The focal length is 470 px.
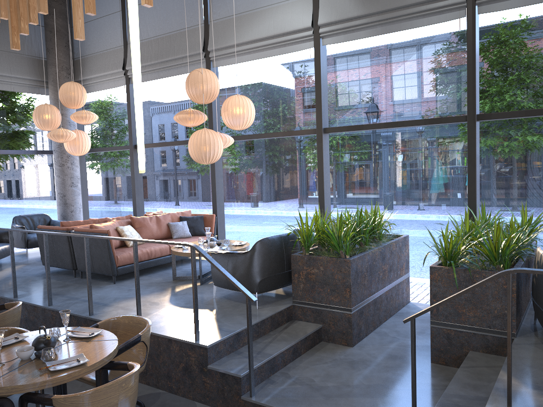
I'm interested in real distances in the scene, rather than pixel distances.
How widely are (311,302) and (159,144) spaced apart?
16.5 ft

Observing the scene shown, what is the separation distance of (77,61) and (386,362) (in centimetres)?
876

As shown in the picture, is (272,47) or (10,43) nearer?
(10,43)

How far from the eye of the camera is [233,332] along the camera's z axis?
4.27m

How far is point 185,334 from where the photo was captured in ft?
14.0

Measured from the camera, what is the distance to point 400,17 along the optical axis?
6.03 metres

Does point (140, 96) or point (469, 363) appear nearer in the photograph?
point (140, 96)

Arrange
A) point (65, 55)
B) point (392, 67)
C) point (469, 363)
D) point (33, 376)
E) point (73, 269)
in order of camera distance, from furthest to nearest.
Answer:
point (392, 67) → point (65, 55) → point (73, 269) → point (469, 363) → point (33, 376)

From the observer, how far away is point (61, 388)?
3814 millimetres

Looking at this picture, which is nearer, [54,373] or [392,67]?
[54,373]

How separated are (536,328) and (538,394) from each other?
1311 millimetres

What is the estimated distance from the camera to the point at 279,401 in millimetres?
3695

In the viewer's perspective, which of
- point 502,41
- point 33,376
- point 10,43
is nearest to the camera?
point 33,376

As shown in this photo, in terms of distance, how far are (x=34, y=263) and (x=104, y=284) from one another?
253 centimetres

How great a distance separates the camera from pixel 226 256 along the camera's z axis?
5186mm

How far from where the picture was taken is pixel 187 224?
25.7 feet

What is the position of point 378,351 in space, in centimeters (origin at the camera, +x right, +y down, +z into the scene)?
(106, 146, 462)

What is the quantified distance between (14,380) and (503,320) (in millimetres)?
3689

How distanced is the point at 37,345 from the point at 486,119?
5194 millimetres

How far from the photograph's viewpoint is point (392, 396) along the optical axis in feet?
12.2

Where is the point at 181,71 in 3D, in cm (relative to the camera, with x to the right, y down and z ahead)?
(-159, -233, 827)

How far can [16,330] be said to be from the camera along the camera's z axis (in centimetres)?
397

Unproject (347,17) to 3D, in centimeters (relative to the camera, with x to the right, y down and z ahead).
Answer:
(103, -252, 637)
